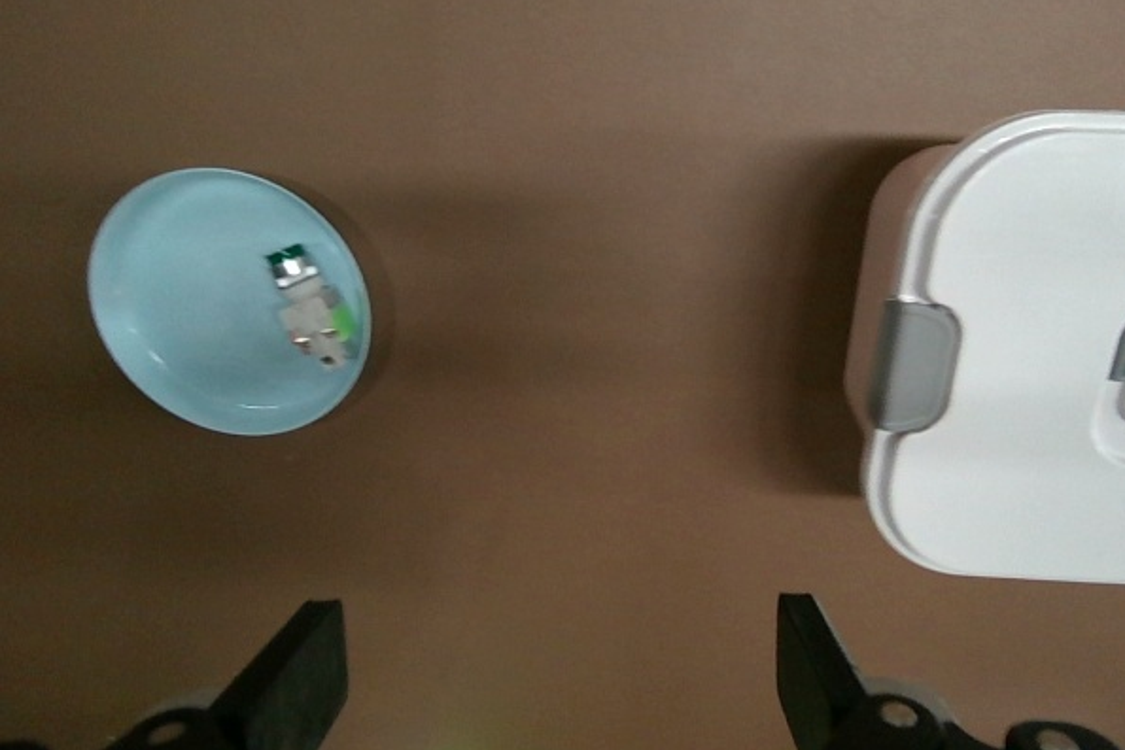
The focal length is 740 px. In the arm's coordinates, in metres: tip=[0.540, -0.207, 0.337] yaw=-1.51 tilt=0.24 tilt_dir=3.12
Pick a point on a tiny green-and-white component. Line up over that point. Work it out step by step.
Tiny green-and-white component: pixel (312, 306)
Going straight down, the gripper lands at: (604, 262)
Gap right in the image ≈ -0.185 m
Gap up in the image ≈ -0.017 m
Image right, in the arm's axes = (cos(yaw), sin(yaw)) = (cos(-1.51), sin(-1.51)) = (0.061, -0.998)
Image up, in the arm's axes = (-sin(yaw), cos(yaw)) = (0.998, 0.061)
Move = gap right * image right + gap up * image up = -0.185 * (0.061, -0.998) + (-0.017) * (0.998, 0.061) = (-0.028, 0.184) m
Goal = tip + move = (0.540, -0.207) + (-0.028, 0.184) = (0.512, -0.023) m
Distance to move = sqrt((-0.028)^2 + 0.184^2) = 0.186 m
Already lined up (within 0.02 m)? 0.186 >= 0.02, so no
